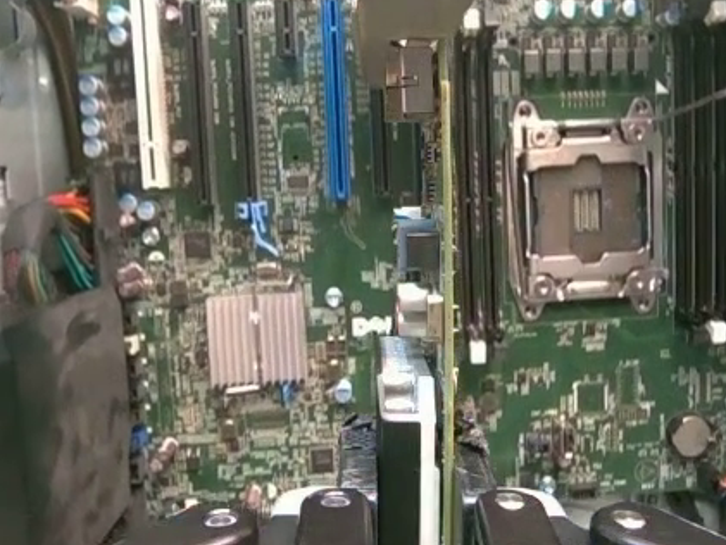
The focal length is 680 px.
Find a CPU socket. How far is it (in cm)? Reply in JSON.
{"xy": [583, 180], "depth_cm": 31.9}
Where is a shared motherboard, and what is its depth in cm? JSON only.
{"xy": [278, 194], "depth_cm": 31.3}
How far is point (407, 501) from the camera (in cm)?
12.2
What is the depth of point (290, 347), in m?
0.32
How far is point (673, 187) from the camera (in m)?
0.32
